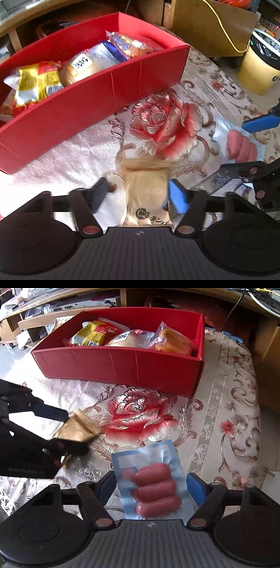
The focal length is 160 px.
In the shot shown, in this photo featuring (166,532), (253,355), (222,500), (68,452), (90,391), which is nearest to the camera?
(166,532)

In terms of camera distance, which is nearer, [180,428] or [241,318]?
[180,428]

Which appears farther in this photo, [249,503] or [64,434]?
[64,434]

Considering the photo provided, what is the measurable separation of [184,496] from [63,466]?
14.6 cm

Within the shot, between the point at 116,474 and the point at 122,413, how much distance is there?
95mm

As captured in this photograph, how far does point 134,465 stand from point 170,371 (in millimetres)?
120

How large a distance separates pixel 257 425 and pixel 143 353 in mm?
183

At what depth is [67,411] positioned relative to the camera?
0.728 feet

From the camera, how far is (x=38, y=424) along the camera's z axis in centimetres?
21.6

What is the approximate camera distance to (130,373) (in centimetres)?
20.9

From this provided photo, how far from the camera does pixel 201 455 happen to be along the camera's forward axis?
0.175 m

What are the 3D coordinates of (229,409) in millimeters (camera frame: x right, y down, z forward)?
(125, -27, 202)

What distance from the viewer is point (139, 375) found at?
0.683 ft

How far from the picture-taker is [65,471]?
0.178 m

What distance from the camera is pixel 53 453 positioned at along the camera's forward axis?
128mm

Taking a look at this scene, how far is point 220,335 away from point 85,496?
38.6cm

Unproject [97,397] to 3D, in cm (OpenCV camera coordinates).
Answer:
(-6.2, -4.6, 23.0)

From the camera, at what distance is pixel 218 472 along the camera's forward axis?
164mm

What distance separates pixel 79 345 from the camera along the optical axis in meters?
0.236

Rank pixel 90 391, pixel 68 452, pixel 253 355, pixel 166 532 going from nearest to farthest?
1. pixel 166 532
2. pixel 68 452
3. pixel 90 391
4. pixel 253 355

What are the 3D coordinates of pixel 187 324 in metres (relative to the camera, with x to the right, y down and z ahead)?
(0.091, -0.215, 0.271)

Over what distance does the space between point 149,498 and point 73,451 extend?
0.309 feet

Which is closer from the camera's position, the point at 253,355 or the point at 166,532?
the point at 166,532
